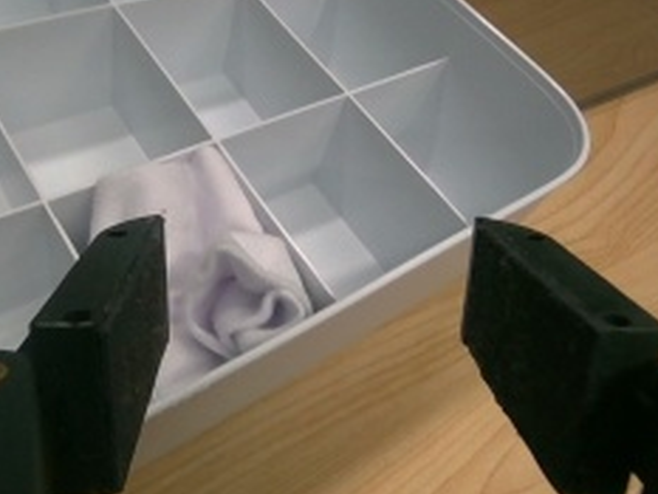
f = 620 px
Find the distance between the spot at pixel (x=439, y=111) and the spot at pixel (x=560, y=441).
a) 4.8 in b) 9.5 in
b
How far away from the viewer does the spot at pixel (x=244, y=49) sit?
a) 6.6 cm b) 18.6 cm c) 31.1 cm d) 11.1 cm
c
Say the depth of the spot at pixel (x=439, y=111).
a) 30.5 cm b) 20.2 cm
a
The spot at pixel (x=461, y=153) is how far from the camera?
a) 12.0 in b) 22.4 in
a
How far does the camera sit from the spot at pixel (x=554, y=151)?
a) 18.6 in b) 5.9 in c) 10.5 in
c
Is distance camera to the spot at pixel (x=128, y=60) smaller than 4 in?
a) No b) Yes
a
